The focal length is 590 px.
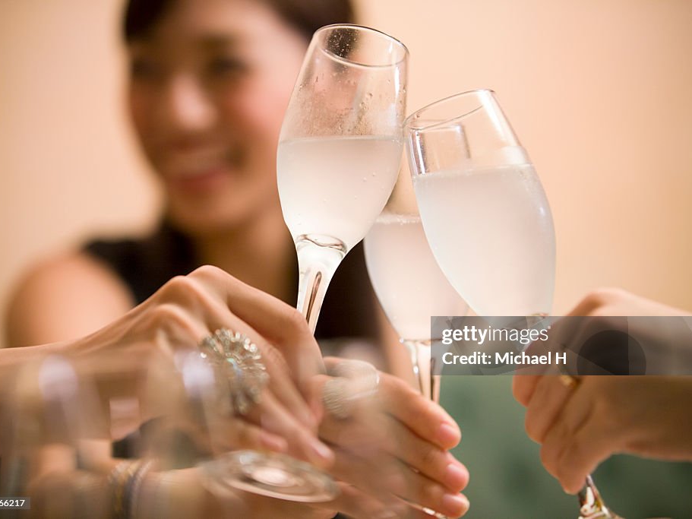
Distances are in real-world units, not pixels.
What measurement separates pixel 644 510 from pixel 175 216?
1219 mm

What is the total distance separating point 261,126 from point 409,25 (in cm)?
44

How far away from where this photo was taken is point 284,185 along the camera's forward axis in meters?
0.40

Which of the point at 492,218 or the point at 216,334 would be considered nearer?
the point at 216,334

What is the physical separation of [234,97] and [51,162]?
541 millimetres

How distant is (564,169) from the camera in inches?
55.3

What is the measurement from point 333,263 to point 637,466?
1028 mm

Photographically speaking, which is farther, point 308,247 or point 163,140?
point 163,140

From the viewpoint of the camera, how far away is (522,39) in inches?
55.7

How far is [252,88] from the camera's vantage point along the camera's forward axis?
4.37ft

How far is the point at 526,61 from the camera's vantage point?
142cm

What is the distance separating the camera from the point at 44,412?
226mm

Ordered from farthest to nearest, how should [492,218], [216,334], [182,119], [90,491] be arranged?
[182,119], [492,218], [216,334], [90,491]

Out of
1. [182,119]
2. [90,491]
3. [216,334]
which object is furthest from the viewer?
[182,119]

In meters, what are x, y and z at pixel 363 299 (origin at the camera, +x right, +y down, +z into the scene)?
(0.04, 0.09, 1.37)

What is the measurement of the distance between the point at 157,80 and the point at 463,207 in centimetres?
127

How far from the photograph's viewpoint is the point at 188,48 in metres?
1.39

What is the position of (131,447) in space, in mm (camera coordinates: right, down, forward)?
(-80, 70, 220)

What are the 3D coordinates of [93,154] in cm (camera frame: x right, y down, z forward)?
(-64, -27, 150)

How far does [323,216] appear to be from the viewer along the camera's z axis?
0.38 metres

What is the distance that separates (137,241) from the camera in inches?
59.4

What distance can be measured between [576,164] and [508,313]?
1142 mm
